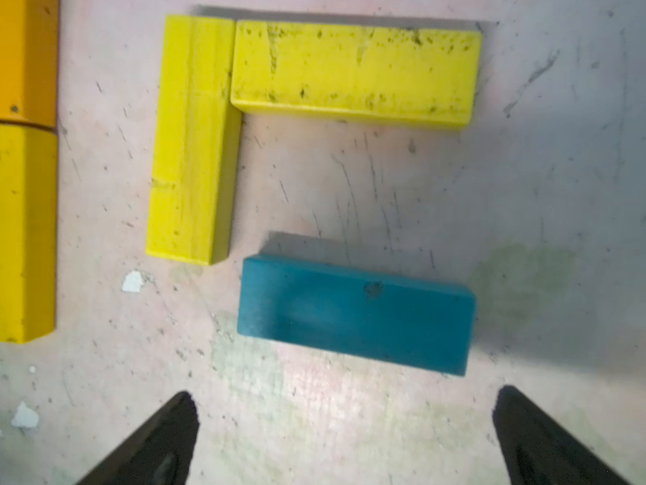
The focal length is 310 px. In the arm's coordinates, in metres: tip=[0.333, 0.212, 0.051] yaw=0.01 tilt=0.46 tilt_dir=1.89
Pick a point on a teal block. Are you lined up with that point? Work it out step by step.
Teal block: pixel (344, 310)
Spot straight below the gripper: (348, 365)
Gap right in the picture ≈ -0.002 m
Gap up in the picture ≈ 0.020 m
Picture right, in the arm's axes = (cos(yaw), sin(yaw)) = (cos(0.01), sin(0.01)) = (1.000, 0.010)
Picture up, in the arm's axes = (-sin(yaw), cos(yaw)) = (-0.010, 1.000)
Move = gap right · picture right + gap up · picture up = -0.002 · (1.000, 0.010) + 0.020 · (-0.010, 1.000) = (-0.002, 0.020) m
New position = tip + move = (0.333, 0.212) + (-0.002, 0.020) = (0.331, 0.232) m
Distance to move = √((-0.002)² + 0.020²) = 0.02010 m
Lined up (within 0.02 m)? 0.02010 ≥ 0.02, so no
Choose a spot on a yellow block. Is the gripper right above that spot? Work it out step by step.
Yellow block: pixel (198, 118)
Spot straight below the gripper: (348, 365)
Gap right in the picture ≈ -0.060 m
Gap up in the picture ≈ 0.090 m
Picture right, in the arm's axes = (cos(yaw), sin(yaw)) = (cos(0.01), sin(0.01)) = (1.000, 0.010)
Picture up, in the arm's axes = (-sin(yaw), cos(yaw)) = (-0.010, 1.000)
Move = gap right · picture right + gap up · picture up = -0.060 · (1.000, 0.010) + 0.090 · (-0.010, 1.000) = (-0.061, 0.089) m
New position = tip + move = (0.333, 0.212) + (-0.061, 0.089) = (0.272, 0.301) m
Distance to move = √((-0.061)² + 0.089²) = 0.108 m
Lined up (within 0.02 m)? 0.108 ≥ 0.02, so no
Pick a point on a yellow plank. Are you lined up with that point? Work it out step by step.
Yellow plank: pixel (12, 152)
Spot straight below the gripper: (348, 365)
Gap right in the picture ≈ -0.147 m
Gap up in the picture ≈ 0.078 m
Picture right, in the arm's axes = (cos(yaw), sin(yaw)) = (cos(0.01), sin(0.01)) = (1.000, 0.010)
Picture up, in the arm's axes = (-sin(yaw), cos(yaw)) = (-0.010, 1.000)
Move = gap right · picture right + gap up · picture up = -0.147 · (1.000, 0.010) + 0.078 · (-0.010, 1.000) = (-0.148, 0.077) m
New position = tip + move = (0.333, 0.212) + (-0.148, 0.077) = (0.185, 0.289) m
Distance to move = √((-0.148)² + 0.077²) = 0.167 m
Lined up (within 0.02 m)? 0.167 ≥ 0.02, so no
